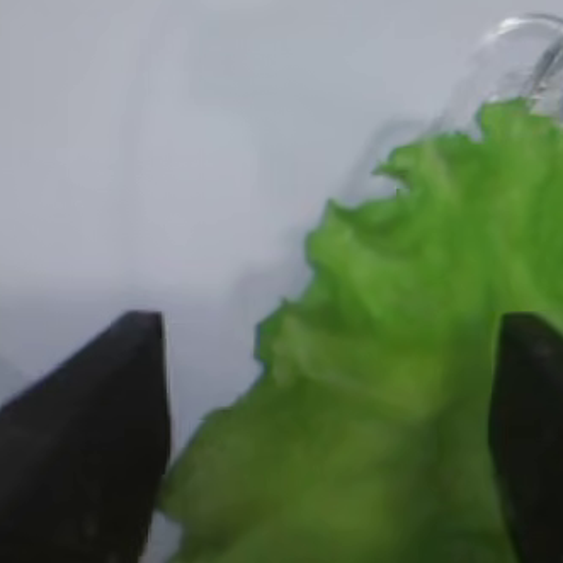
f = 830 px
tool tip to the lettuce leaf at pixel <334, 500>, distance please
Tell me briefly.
The distance from the fingertips to the lettuce leaf at pixel <334, 500> is 0.017 metres.
